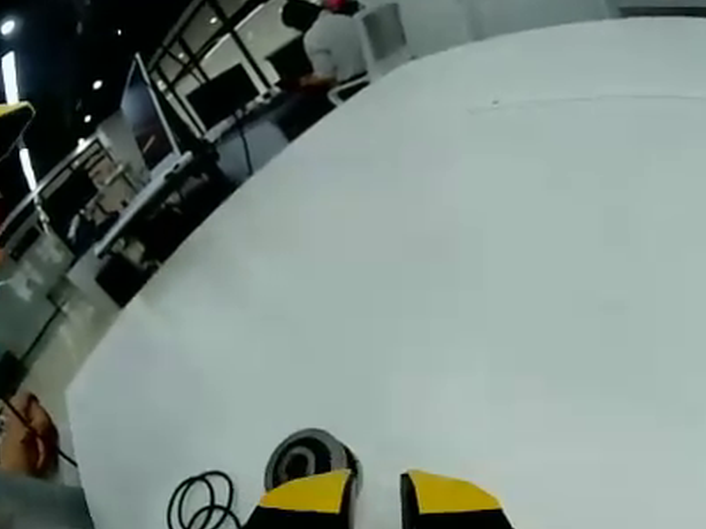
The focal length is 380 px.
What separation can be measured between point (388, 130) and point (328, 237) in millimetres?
253

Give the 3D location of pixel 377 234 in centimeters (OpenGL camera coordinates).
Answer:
(1.9, 2.4, -29.4)

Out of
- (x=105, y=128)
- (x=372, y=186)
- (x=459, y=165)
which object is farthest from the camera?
(x=105, y=128)

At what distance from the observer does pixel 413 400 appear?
0.164 meters

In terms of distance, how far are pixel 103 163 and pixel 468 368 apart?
5.620 meters

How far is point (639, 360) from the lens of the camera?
0.117 meters

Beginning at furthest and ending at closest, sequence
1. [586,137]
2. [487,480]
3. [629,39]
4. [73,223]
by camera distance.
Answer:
1. [73,223]
2. [629,39]
3. [586,137]
4. [487,480]

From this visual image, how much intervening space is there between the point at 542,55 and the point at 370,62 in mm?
1310

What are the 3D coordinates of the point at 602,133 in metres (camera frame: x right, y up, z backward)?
(0.208, 0.115, -0.251)

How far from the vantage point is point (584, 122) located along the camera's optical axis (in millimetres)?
278

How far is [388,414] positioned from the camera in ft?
0.538

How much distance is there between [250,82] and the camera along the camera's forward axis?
2.670 m

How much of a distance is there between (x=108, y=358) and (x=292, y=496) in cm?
47.0

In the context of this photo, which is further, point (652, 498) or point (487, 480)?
point (487, 480)

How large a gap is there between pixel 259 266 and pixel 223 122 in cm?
254.5

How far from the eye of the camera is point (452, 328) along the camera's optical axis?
0.609 ft

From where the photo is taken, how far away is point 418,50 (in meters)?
1.926

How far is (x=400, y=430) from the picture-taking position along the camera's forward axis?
15.4 centimetres

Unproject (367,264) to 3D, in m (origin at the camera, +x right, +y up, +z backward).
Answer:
(0.010, 0.000, -0.269)

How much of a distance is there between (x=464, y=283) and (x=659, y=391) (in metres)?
0.122

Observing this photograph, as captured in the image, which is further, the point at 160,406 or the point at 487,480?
the point at 160,406

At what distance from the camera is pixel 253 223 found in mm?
473

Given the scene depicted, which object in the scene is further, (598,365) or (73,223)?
(73,223)
